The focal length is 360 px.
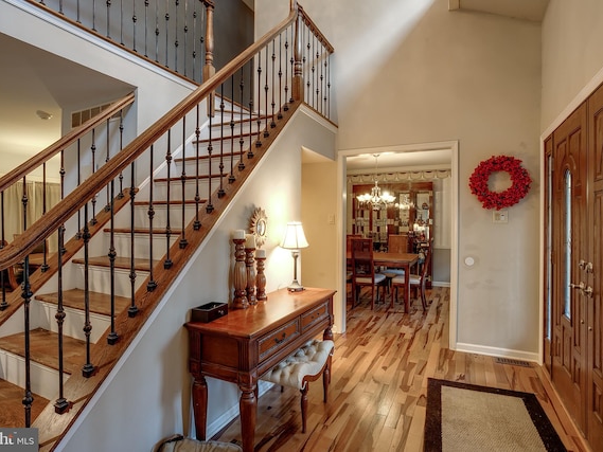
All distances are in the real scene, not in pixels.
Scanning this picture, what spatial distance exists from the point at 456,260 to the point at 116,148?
11.3 ft

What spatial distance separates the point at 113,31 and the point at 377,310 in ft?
15.7

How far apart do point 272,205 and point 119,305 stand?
4.25ft

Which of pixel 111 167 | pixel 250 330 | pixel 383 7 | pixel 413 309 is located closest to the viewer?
pixel 111 167

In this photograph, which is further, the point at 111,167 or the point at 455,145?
the point at 455,145

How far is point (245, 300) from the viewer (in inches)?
93.4

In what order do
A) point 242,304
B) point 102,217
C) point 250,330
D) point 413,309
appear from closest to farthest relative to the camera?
point 250,330, point 242,304, point 102,217, point 413,309

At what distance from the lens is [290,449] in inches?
83.8

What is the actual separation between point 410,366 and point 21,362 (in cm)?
293

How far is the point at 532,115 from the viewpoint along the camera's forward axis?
3.42m

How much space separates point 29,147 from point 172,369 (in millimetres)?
5822

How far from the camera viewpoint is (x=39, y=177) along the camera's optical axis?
6.89 m

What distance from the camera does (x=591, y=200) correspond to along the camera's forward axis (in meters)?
2.03

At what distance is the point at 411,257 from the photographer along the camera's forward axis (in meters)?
5.78

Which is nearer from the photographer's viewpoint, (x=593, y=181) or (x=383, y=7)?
(x=593, y=181)

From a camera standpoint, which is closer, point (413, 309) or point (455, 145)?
point (455, 145)

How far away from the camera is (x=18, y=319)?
7.06 feet

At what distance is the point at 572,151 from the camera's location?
2.42 meters

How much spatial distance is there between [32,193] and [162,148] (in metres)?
5.12

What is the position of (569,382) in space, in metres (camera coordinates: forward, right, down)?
(2.42, 1.82, 1.07)

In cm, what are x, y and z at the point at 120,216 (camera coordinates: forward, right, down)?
(285, -143, -7)

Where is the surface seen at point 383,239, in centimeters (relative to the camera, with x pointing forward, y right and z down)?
(789, 180, 31)

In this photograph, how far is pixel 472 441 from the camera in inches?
87.1
